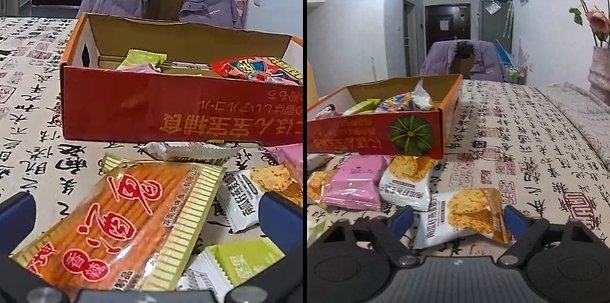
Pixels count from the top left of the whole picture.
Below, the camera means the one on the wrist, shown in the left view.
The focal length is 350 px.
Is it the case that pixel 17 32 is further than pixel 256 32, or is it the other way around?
pixel 17 32

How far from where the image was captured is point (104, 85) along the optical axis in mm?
279

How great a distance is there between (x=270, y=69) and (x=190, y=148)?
0.627 ft

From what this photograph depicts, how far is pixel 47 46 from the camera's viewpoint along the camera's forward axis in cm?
52.5

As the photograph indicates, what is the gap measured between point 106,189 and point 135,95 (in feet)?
0.337

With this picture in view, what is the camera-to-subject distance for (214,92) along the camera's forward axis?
0.291m

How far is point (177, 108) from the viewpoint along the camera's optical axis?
0.297 metres

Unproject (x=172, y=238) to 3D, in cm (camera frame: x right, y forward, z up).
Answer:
(1.1, 18.1, -4.6)

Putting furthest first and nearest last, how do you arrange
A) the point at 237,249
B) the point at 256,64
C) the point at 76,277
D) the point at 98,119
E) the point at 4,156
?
the point at 256,64 > the point at 98,119 > the point at 4,156 > the point at 237,249 > the point at 76,277

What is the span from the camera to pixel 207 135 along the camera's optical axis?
31.7 cm

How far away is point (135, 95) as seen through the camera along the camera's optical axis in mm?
286

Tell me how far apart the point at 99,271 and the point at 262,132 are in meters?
0.217

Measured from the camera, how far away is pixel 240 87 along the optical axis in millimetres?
291

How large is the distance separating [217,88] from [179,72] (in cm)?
20.4

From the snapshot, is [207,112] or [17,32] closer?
[207,112]

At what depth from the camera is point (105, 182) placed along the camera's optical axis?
0.712 feet

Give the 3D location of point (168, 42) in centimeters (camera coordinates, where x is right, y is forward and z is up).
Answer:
(2.5, 48.7, 15.6)

